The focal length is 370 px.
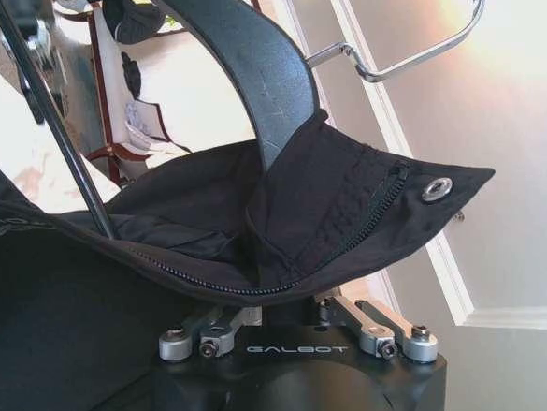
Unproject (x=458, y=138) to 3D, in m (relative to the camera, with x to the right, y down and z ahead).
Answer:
(1.212, -0.441, 2.408)

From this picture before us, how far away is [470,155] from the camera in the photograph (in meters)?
2.336

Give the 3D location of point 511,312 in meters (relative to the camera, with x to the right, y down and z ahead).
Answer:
(1.481, 0.665, 2.279)

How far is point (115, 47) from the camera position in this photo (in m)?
3.693

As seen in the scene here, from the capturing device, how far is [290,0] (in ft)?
15.424

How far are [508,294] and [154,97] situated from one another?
3.868 m

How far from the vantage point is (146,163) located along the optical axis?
301.8 cm

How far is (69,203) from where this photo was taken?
1.038 meters

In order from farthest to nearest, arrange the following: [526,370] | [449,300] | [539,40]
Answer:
[449,300]
[526,370]
[539,40]

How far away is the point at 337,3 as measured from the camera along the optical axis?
344.0 centimetres

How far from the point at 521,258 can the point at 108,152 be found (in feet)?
10.171

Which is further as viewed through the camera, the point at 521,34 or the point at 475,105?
the point at 475,105

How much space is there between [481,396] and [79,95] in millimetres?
4191

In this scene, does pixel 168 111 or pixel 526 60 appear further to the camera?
pixel 168 111

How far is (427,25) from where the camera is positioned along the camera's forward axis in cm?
242.8

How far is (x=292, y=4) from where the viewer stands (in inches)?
183.57

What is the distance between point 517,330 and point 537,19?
1651 millimetres

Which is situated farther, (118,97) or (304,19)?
(304,19)

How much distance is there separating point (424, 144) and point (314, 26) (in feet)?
7.024

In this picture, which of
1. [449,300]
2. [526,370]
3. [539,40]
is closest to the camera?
[539,40]

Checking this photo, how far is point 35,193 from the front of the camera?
852mm

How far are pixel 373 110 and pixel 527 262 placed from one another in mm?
1699

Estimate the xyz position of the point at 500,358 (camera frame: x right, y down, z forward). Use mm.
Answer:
(1442, 968, 2315)
